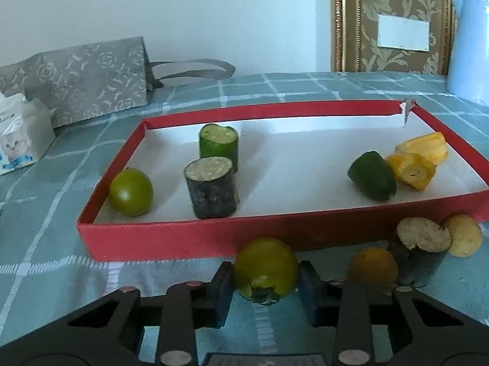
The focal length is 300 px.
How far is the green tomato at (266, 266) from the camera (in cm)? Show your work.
Real span ≈ 3.2 cm
Edge pixels: (266, 238), (266, 304)
Span in pixels = 304 - 238 = 66 px
Depth = focal length * real span / span in pixels = 300 * 3.2 / 66 = 14.5 cm
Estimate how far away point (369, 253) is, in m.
0.157
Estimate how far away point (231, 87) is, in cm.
51.8
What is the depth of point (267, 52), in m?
0.732
